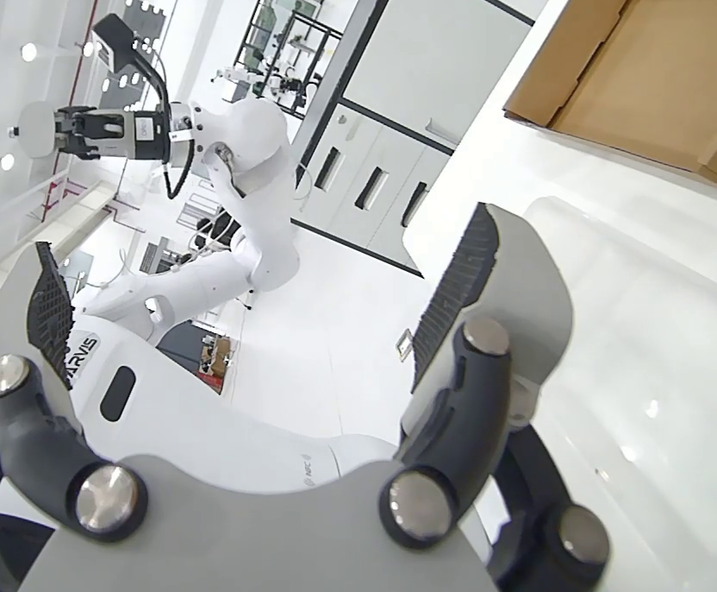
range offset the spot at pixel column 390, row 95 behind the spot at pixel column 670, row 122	62.4 cm
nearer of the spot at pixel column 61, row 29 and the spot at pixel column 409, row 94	The spot at pixel column 409, row 94
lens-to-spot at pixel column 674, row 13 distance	47.7 cm
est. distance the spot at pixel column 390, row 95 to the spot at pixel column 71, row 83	538.5 cm
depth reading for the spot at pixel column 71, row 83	432.5 cm
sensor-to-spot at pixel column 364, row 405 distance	279.5 cm
